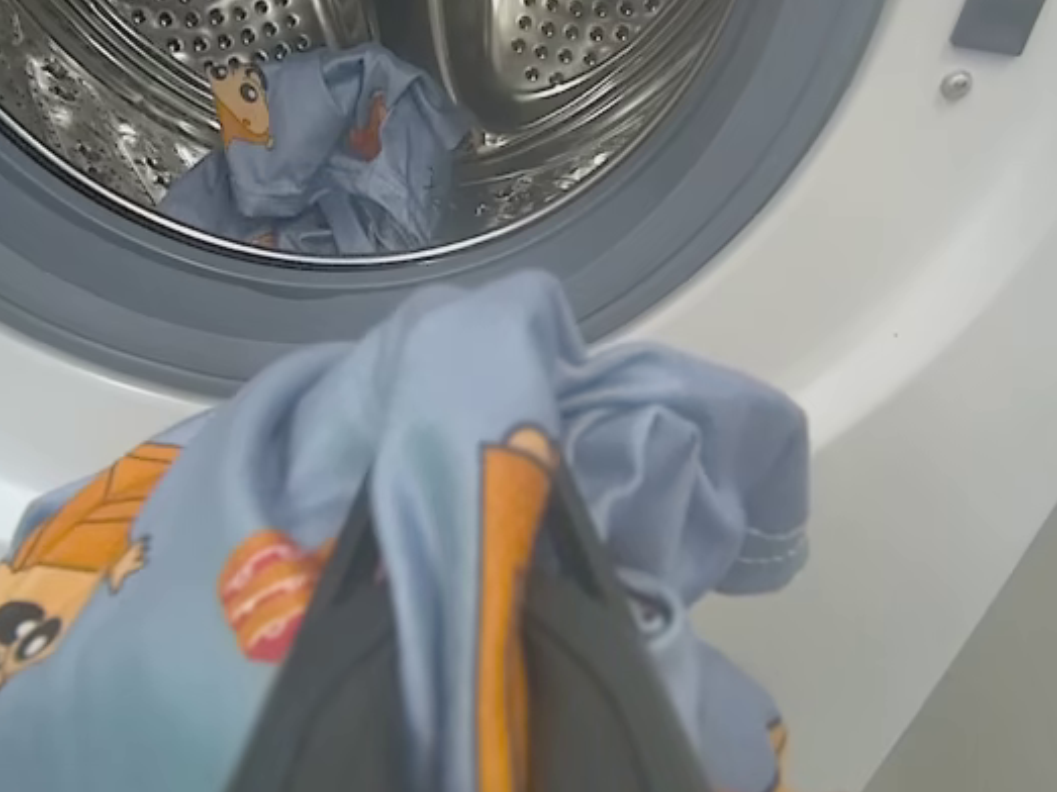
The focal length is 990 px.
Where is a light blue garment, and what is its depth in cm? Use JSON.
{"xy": [320, 180], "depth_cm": 45.5}
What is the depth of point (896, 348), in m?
0.325
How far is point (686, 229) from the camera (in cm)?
31.0
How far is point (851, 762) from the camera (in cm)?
45.9
